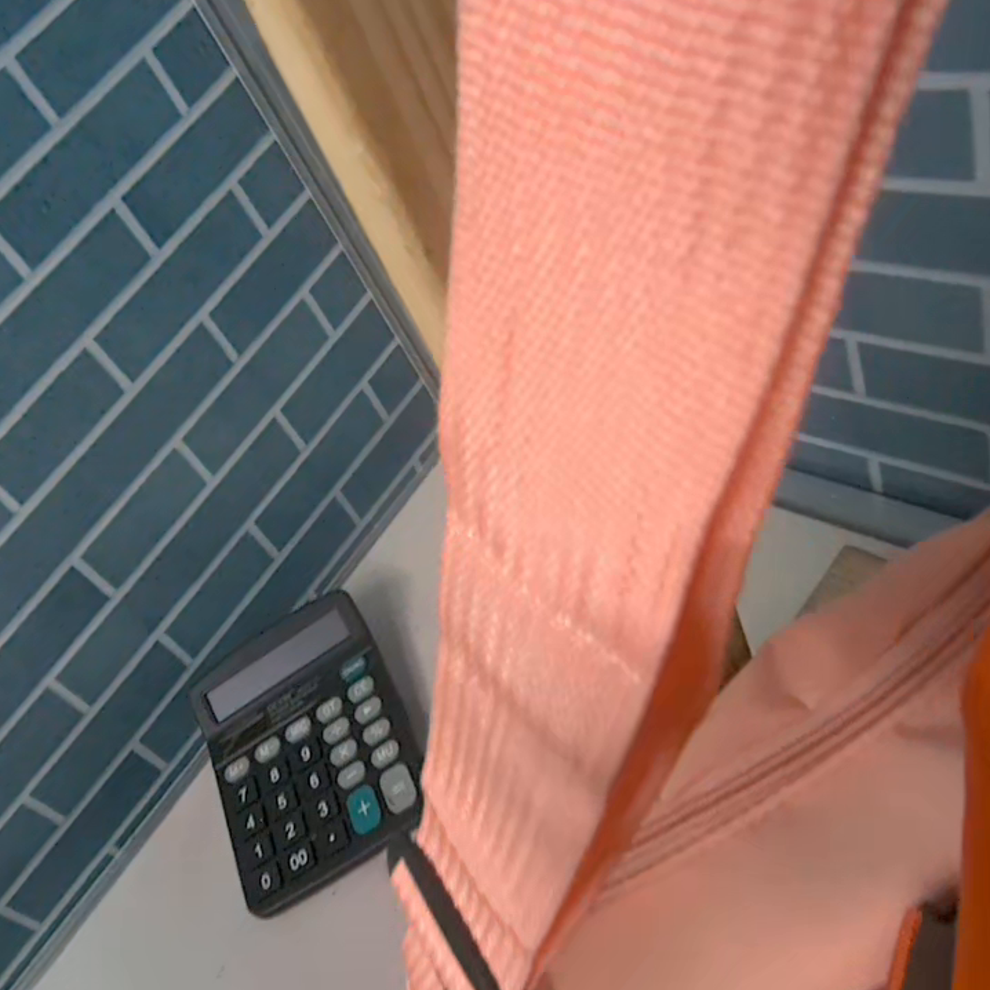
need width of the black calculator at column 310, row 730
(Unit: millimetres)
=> around 116 mm
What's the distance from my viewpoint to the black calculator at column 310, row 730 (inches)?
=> around 20.7 in
